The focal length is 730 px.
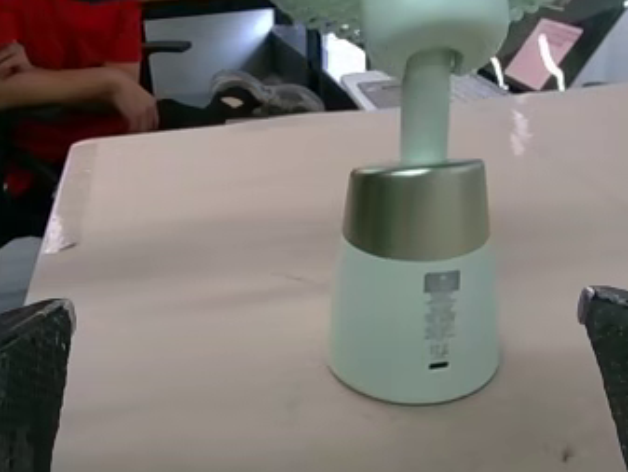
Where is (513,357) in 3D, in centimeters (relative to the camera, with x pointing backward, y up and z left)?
(-34.2, -5.6, -9.2)

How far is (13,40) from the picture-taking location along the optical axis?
1.167 m

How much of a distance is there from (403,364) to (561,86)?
0.817m

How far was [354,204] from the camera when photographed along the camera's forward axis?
31.0cm

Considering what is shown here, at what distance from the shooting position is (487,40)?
267mm

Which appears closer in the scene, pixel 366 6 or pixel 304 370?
pixel 366 6

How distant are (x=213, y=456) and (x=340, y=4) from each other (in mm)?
191

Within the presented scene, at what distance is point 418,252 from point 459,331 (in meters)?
0.038

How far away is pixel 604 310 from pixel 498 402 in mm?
228

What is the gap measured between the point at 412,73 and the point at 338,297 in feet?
0.344

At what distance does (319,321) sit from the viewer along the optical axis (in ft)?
1.234

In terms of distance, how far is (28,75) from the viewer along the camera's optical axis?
1.186 meters

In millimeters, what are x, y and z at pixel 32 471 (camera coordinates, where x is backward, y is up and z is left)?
(-81, -27, 32)

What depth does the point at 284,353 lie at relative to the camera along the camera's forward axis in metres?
0.351

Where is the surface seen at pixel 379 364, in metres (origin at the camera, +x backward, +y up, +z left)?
(-0.314, -0.055, -0.028)

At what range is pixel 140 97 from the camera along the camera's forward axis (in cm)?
124.9

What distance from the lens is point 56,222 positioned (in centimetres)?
50.1

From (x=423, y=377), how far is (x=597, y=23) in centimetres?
87.7

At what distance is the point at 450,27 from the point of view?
0.258 m
